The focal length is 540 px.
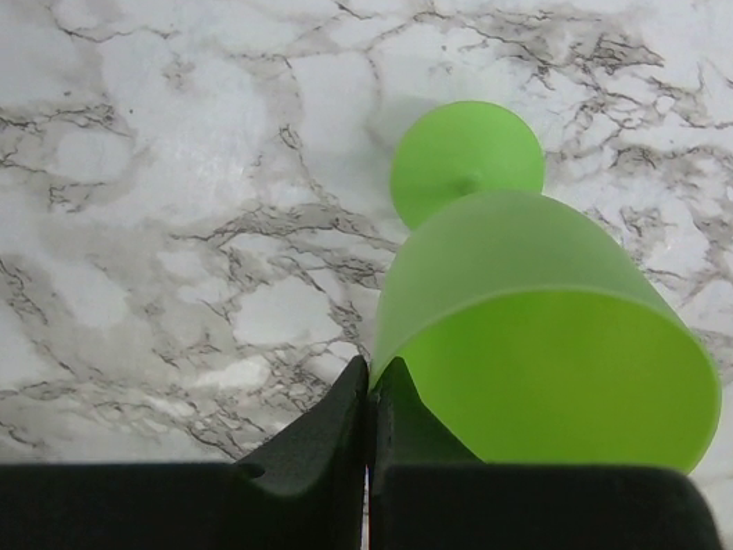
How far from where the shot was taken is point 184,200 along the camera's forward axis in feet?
0.946

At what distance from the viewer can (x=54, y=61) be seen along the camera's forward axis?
27.4cm

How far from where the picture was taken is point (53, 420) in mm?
307

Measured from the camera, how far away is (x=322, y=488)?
0.204 feet

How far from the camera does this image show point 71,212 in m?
0.287

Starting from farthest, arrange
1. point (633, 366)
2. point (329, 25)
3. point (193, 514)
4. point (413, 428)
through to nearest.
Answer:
1. point (329, 25)
2. point (633, 366)
3. point (413, 428)
4. point (193, 514)

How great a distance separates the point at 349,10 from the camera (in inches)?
10.85

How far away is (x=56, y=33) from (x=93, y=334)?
0.149m

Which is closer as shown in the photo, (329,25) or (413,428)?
(413,428)

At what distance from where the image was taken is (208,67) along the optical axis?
0.278m

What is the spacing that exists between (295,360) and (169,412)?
0.077 meters

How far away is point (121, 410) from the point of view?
0.307m

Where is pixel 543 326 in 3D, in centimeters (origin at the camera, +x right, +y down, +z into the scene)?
(6.0, 1.7, 18.1)

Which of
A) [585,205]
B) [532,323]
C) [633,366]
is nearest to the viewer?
[633,366]

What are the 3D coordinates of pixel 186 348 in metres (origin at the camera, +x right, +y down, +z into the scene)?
(-0.098, 0.041, 0.303)

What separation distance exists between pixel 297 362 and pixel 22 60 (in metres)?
0.200

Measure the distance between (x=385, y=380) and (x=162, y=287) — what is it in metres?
0.210

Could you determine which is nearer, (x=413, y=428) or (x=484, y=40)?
(x=413, y=428)

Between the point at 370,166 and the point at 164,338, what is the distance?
0.477 ft

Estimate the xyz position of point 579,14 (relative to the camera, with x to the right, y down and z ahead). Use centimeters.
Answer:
(11.1, -13.5, 28.0)

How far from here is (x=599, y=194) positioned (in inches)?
11.69

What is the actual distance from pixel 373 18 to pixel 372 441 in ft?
0.805
